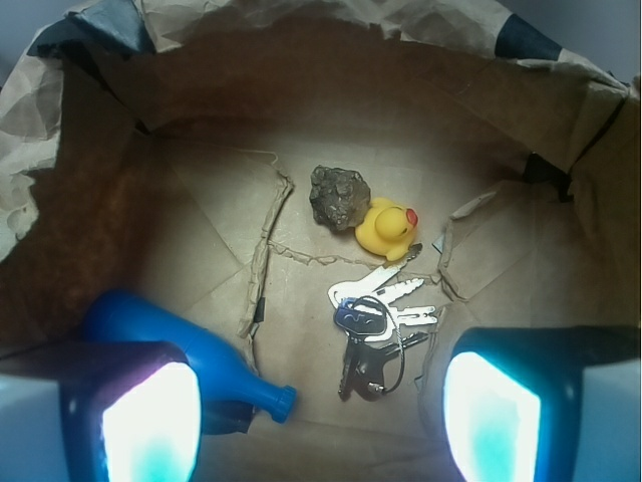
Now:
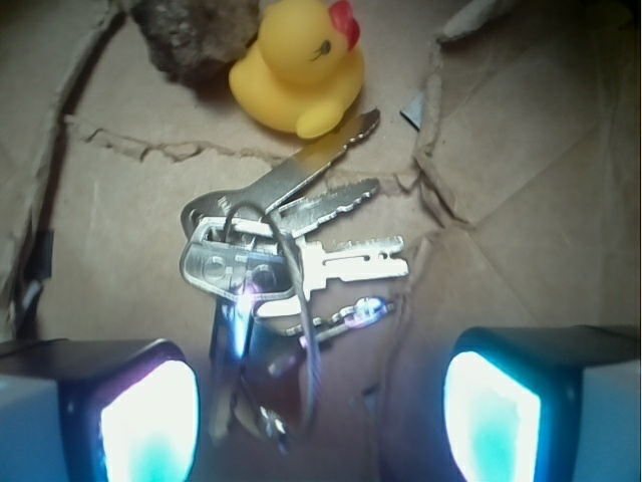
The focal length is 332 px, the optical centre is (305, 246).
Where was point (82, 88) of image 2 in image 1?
[274, 226]
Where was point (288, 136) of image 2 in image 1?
[379, 255]
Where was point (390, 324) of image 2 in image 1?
[428, 346]
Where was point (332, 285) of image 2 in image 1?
[401, 327]
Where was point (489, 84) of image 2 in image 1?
[475, 231]
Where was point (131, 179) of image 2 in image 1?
[303, 273]
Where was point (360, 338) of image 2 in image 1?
[414, 352]
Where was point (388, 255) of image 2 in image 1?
[427, 314]
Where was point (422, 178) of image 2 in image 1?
[443, 278]
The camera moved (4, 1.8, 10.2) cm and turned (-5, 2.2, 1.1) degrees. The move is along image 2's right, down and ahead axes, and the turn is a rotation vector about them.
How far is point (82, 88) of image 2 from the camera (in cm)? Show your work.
Same point in image 1: (274, 226)
Lens distortion: too large to triangulate
Estimated depth ≈ 9.2 cm
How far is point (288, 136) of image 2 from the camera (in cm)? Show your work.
Same point in image 1: (379, 255)
Lens distortion: small
Without the rotation = (379, 255) rotated by (5, -2.2, -1.1) degrees = (366, 225)
Shift in y = 225 − 136 = 89 px
Pixels from centre = 225 − 246 = -21 px
Depth = (focal length × move down − pixels from centre × move ahead) / shift = (332 × 1.8 − (-21) × 10.2) / 89 = (597.6 − (-214.2)) / 89 = 811.8 / 89 = 9.1 cm
